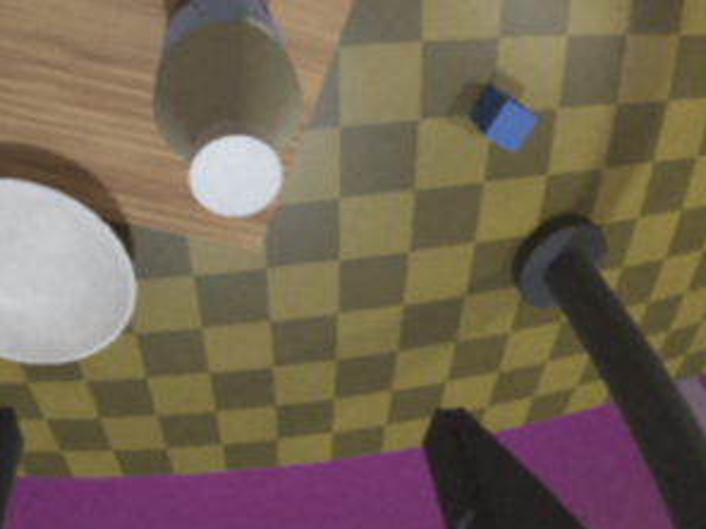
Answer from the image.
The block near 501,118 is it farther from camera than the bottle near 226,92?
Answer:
yes
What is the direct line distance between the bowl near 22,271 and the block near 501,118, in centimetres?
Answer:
37.0 centimetres
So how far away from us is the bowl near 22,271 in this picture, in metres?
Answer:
0.416 metres
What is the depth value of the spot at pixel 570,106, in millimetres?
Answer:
438 millimetres
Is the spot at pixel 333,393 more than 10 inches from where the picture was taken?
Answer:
yes
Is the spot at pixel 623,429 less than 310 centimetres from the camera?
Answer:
yes
